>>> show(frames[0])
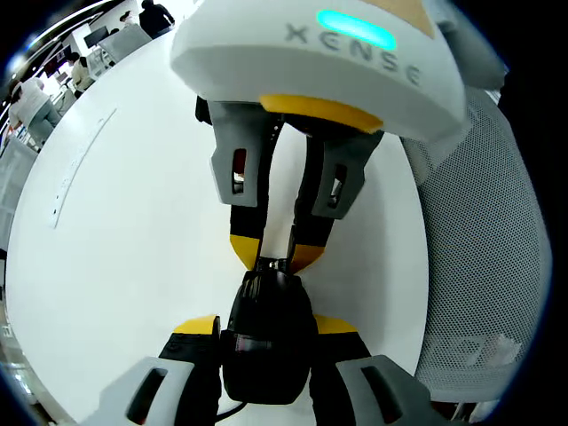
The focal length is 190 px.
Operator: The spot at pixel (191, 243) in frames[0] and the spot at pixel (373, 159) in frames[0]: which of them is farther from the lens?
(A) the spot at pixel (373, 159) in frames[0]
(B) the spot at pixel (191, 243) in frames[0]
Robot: A
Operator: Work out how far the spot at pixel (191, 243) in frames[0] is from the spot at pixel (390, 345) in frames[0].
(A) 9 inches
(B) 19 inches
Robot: A
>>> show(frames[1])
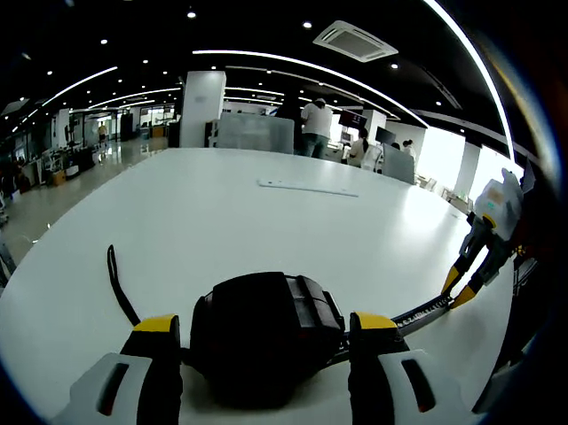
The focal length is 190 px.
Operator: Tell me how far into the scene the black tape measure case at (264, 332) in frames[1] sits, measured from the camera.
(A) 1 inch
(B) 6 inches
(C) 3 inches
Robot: C
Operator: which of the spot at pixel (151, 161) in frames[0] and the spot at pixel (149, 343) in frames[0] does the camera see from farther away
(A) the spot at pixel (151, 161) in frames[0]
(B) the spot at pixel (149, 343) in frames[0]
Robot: A
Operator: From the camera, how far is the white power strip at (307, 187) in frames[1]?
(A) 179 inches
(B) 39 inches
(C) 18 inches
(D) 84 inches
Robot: C
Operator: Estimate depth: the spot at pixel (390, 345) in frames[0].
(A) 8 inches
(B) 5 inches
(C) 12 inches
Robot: B
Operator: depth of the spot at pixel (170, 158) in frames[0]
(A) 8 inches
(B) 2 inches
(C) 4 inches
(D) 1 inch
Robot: A
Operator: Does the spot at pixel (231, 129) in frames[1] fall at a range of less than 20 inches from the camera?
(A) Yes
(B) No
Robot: B
